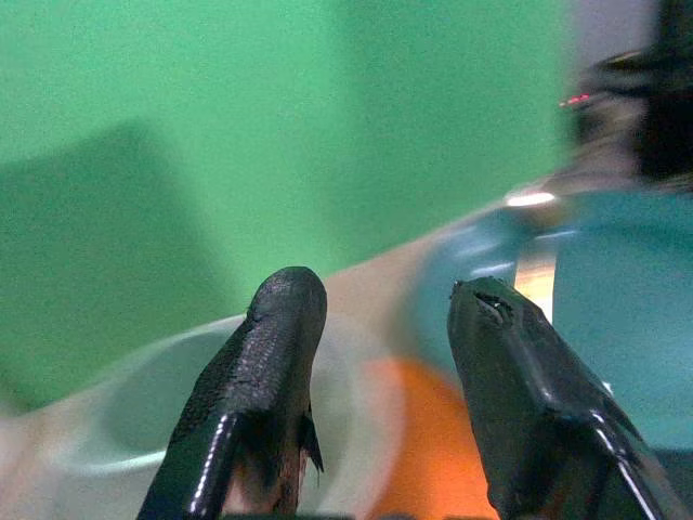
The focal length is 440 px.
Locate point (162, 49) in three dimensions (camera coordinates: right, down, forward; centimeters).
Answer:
(-12.6, -14.4, 29.7)

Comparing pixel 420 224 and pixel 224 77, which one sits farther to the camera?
pixel 420 224

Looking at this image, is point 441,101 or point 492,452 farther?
point 441,101

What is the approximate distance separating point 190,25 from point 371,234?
0.22m

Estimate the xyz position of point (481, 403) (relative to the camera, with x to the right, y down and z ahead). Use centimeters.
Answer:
(2.4, 2.6, 8.1)

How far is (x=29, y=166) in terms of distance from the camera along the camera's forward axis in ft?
0.97

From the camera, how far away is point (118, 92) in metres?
0.30

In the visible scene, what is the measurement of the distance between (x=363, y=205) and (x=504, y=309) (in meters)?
0.33

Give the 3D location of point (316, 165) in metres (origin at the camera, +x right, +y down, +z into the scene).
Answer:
(-0.027, -0.080, 0.368)

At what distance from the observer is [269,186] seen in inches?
14.24

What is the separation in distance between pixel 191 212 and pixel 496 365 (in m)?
0.32

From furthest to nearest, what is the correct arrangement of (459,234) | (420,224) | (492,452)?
(420,224) > (459,234) > (492,452)

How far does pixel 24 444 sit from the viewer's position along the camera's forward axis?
330mm

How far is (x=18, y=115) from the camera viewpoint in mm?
284

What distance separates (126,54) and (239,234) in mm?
150

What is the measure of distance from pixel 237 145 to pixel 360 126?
0.334 ft

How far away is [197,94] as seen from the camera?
1.036 ft

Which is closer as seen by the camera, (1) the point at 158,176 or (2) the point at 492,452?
(2) the point at 492,452

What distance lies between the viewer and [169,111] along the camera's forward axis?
31.4cm

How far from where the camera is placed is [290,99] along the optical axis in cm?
34.0

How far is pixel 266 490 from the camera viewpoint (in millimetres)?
64

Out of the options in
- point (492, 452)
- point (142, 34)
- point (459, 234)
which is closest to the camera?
point (492, 452)

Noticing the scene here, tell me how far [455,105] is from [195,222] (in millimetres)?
246
